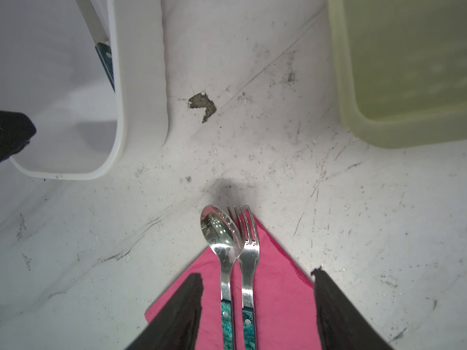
Prompt: In order to align with the teal-handled knife near [94, 23], should the arm translate left or right?
Response: Left.

Prompt: How far the fingers are from the fork? Answer in centimetres. A rough figure will do.
Response: Roughly 10 centimeters.

Prompt: Robot, how far up or down in your own frame do you need to shift to line up with the teal-handled knife near [94, 23]? Answer in centimetres. A rough figure will do.
Response: Up by 12 centimeters.

Prompt: How far should I advance the hand so its fingertips are level with the teal-handled knife near [94, 23]? Answer in centimetres. A rough figure will do.
Response: Roughly 20 centimeters.

Prompt: What about the spoon, within 20 centimeters of the jaw tips?
Response: Yep.

